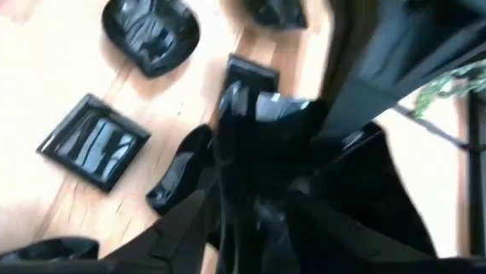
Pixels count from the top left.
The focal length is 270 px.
From the camera, how far is the square plate located at (96,141)? No need to be exact. About 23 centimeters.
i wonder if the square plate located at (96,141) is wider than 15 centimeters
Write 1 for yes and 0 for no. 0
